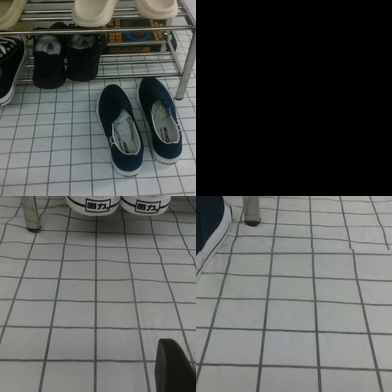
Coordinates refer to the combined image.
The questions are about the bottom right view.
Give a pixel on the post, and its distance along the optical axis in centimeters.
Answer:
(250, 199), 40.2 centimeters

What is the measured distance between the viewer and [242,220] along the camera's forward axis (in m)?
0.44

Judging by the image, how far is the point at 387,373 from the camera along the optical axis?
264 mm

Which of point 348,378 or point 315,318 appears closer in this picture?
point 348,378

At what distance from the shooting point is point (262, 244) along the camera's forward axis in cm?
39.6

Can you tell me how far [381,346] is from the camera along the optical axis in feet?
0.94

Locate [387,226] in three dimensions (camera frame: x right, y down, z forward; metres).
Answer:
(0.130, -0.093, 0.447)

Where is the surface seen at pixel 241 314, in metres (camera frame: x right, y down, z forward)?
(-0.050, 0.020, 0.304)

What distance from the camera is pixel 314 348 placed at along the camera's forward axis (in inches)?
10.97

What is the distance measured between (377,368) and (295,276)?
13.8cm

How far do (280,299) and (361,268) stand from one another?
0.11 m

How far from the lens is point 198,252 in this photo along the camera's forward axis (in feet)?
1.08

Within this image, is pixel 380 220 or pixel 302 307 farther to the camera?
pixel 380 220

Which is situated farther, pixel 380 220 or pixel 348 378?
pixel 380 220

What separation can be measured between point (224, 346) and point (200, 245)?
0.12 m

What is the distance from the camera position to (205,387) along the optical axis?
24.4 centimetres

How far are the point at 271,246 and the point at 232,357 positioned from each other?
17.0cm

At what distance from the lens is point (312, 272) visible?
360 mm
